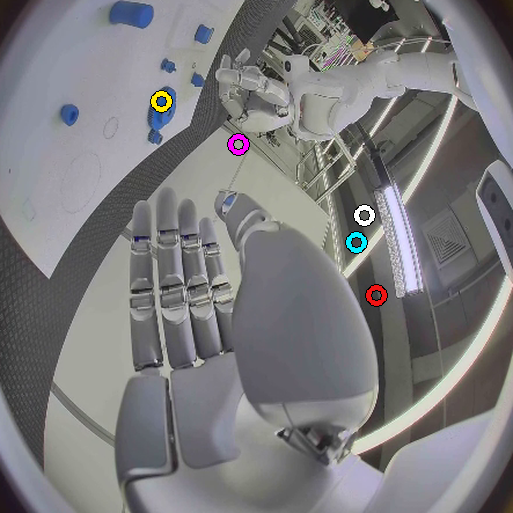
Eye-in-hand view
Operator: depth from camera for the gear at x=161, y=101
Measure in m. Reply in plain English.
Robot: Measured from the camera, the gear at x=161, y=101 is 0.17 metres away.
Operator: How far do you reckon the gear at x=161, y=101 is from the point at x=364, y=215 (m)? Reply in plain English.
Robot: A straight line from the gear at x=161, y=101 to the point at x=364, y=215 would be 2.96 metres long.
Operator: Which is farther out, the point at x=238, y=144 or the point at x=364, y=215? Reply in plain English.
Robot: Comparing how far the point at x=238, y=144 and the point at x=364, y=215 are from the camera, the farther is the point at x=364, y=215.
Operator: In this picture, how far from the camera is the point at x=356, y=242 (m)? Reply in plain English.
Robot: From where the picture was taken, the point at x=356, y=242 is about 2.37 metres away.
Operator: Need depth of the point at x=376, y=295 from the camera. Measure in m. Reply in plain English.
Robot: Looking through the camera, the point at x=376, y=295 is about 2.00 metres away.
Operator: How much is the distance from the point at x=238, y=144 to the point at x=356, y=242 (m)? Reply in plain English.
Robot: From the point at x=238, y=144 to the point at x=356, y=242 it is 2.22 metres.
